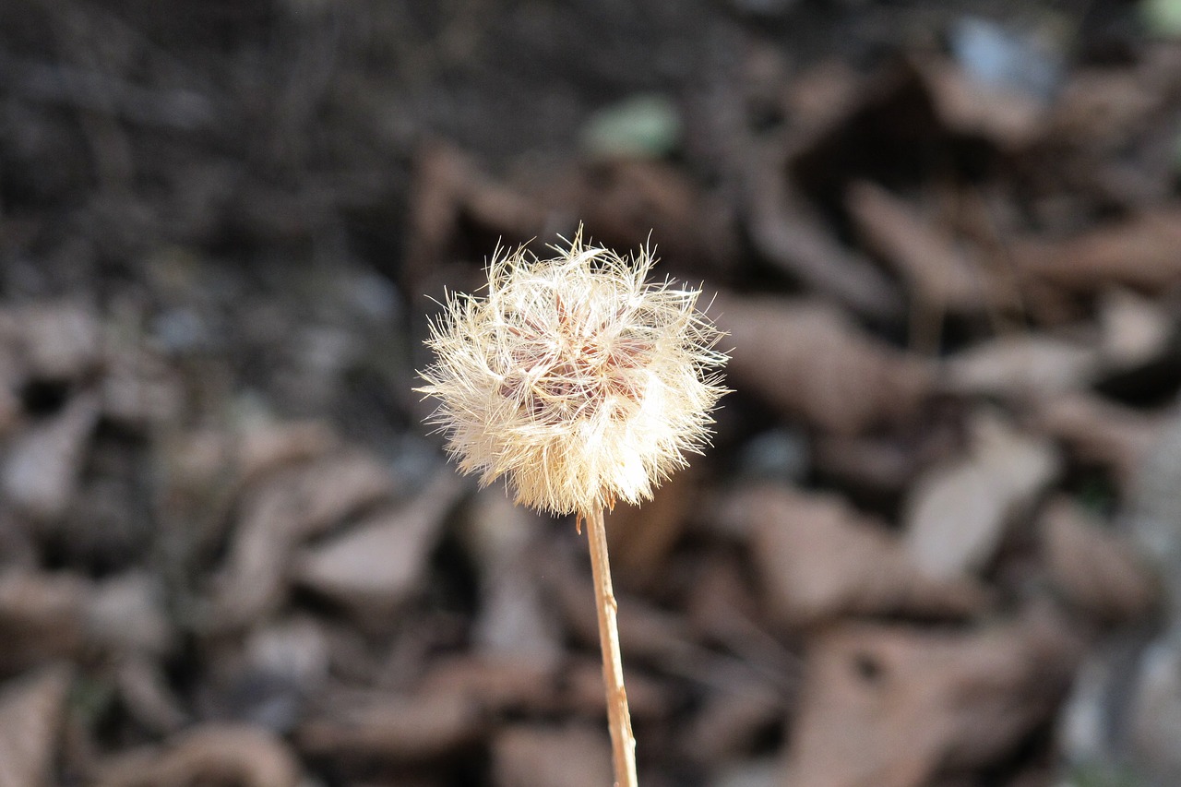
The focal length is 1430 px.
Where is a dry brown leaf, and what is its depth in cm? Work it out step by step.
Pixel: (923, 701)
Edge pixels: (793, 734), (1076, 659)
Size in pixels = √((1076 - 793)² + (734 - 659)²) = 293 px
True size ≈ 5.5 cm
Depth = focal length · true size / size in pixels = 1430 · 5.5 / 293 = 26.8 cm
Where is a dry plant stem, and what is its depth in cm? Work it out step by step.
Pixel: (612, 652)
Edge pixels: (593, 510), (626, 785)
Size in pixels = √((626 - 593)² + (785 - 510)²) = 277 px
True size ≈ 2.5 cm
Depth = focal length · true size / size in pixels = 1430 · 2.5 / 277 = 12.9 cm
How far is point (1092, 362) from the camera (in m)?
0.358
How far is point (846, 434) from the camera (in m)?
0.328
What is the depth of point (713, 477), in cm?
34.2
